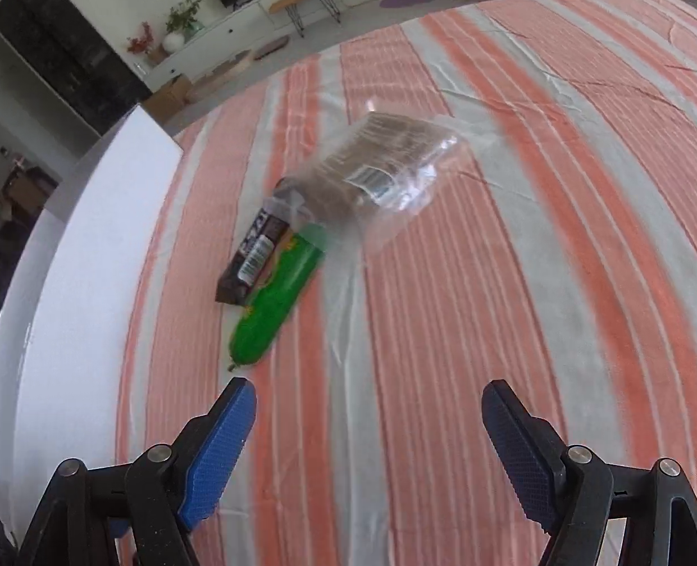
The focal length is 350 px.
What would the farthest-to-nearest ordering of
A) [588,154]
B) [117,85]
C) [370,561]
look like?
1. [117,85]
2. [588,154]
3. [370,561]

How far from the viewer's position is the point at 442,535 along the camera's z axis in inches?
4.53

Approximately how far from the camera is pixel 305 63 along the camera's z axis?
1.252ft

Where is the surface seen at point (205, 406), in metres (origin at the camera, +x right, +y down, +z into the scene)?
(-0.092, 0.078, 0.198)

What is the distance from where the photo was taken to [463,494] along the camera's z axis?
12.1 centimetres

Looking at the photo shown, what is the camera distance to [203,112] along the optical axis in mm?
1957

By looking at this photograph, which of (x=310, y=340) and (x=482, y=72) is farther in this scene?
(x=482, y=72)

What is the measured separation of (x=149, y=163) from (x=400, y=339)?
14.30 inches

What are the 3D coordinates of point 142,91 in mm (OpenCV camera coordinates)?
(-1815, -1666, 2279)

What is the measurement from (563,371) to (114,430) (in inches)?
12.83

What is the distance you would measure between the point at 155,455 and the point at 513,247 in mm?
173

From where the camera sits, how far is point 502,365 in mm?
140

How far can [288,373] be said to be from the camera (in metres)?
0.185

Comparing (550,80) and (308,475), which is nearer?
(308,475)

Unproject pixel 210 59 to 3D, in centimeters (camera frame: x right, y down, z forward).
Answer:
(-110.4, -174.4, 214.4)

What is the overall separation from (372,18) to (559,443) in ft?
7.500

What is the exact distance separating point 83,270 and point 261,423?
218mm

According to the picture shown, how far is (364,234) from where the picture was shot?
20.7 centimetres

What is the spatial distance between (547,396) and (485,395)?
45mm

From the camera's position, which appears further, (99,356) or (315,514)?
(99,356)

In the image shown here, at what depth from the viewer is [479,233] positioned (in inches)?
6.87

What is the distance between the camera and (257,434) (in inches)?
6.90

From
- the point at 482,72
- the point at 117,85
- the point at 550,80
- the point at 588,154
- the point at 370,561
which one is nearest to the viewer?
the point at 370,561
